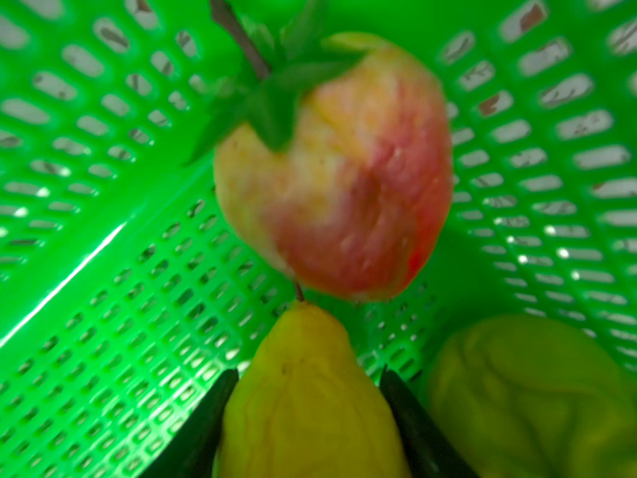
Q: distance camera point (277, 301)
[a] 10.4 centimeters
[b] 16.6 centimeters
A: a
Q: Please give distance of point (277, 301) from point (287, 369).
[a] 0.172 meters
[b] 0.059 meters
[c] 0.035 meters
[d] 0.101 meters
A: c
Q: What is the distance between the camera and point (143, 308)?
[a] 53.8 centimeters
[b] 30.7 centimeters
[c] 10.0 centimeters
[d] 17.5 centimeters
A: c
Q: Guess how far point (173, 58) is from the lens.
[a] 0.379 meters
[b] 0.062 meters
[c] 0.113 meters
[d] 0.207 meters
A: b
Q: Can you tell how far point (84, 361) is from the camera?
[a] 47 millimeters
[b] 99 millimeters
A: b
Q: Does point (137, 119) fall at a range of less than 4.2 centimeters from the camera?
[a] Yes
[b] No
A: b
